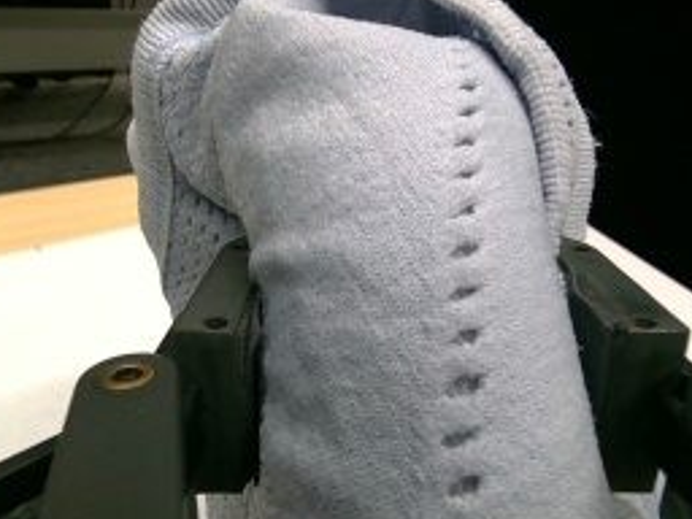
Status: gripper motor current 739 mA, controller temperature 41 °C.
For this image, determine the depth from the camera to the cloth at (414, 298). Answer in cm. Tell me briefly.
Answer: Estimated at 6.6 centimetres.
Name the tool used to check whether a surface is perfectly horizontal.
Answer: A spirit level
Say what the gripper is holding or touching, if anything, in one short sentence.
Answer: The gripper is holding a pale blue-grey fabric item.
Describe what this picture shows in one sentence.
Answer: A close-up shows a pale blue-grey fabric item with a row of small holes between two dark gripper jaws, above a white and wood-coloured surface.
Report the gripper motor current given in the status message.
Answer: 739 mA
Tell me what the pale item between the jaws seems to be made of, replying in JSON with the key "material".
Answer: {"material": "fabric"}
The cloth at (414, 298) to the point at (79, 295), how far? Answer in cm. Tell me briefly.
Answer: About 29.4 centimetres, straight-line.
